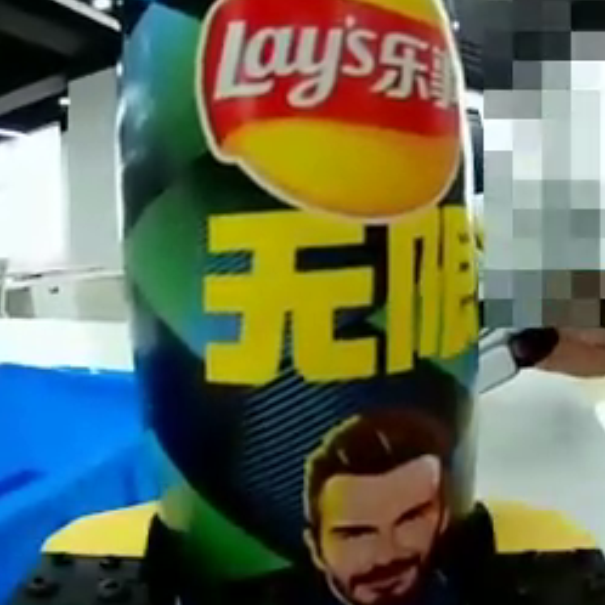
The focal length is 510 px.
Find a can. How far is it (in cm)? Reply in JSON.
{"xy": [295, 159], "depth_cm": 6.4}
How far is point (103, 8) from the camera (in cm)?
321.0
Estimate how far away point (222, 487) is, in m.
0.068
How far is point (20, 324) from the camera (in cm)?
93.2
